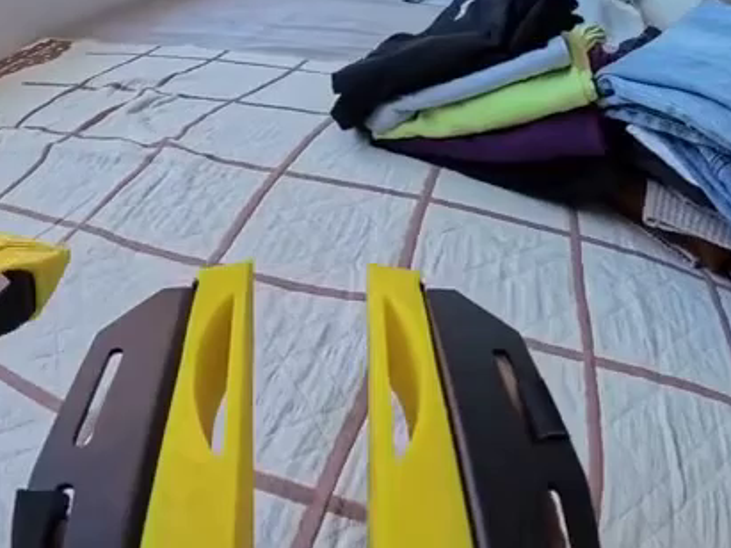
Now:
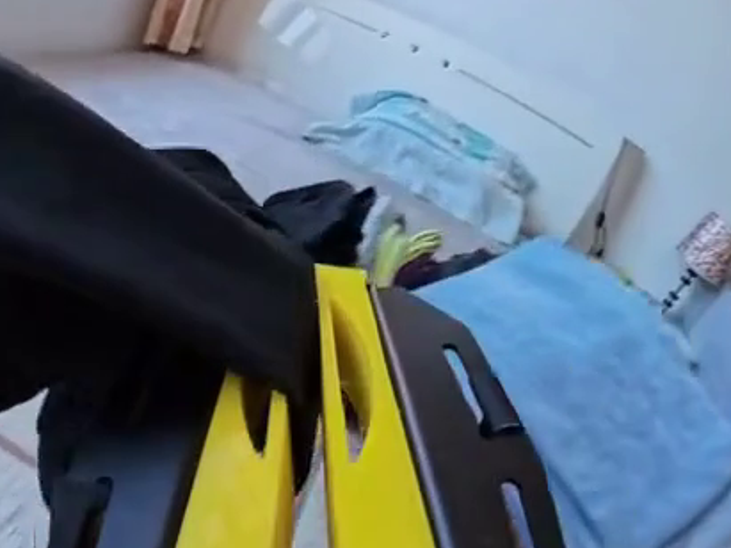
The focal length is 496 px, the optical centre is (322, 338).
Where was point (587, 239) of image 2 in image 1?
hidden
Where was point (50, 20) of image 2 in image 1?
out of view
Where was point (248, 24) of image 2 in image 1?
out of view
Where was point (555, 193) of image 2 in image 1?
out of view
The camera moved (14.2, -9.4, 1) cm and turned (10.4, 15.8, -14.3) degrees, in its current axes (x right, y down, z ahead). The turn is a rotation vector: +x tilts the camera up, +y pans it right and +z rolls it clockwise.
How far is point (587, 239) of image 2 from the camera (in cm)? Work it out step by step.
In image 1: hidden, so can't triangulate
Depth by eye: about 191.7 cm
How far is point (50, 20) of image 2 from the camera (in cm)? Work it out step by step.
In image 1: out of view, so can't triangulate
Depth by eye: about 126.3 cm
